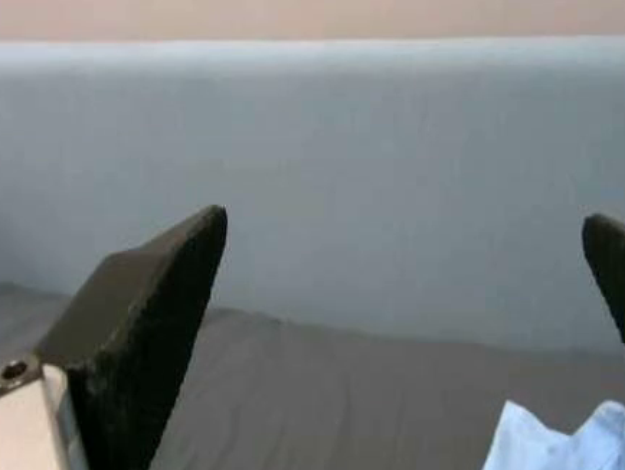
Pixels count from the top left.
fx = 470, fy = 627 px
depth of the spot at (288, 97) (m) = 0.642
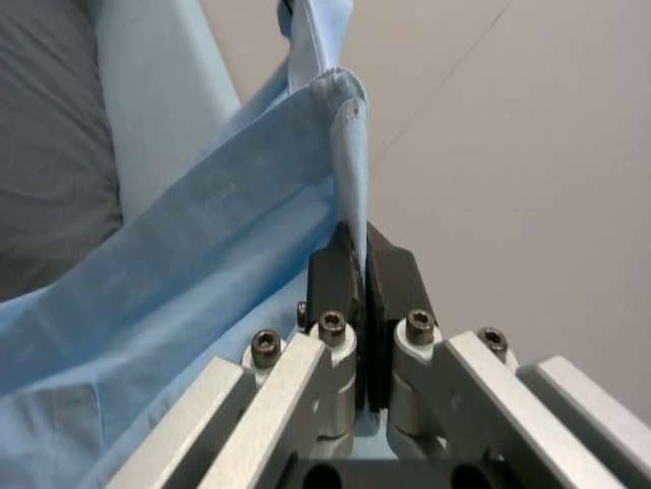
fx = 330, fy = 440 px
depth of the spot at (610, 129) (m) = 0.527
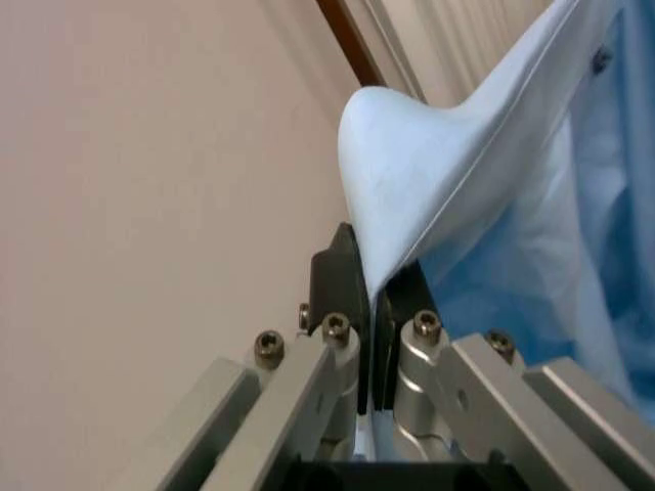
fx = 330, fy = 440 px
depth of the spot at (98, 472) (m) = 0.375
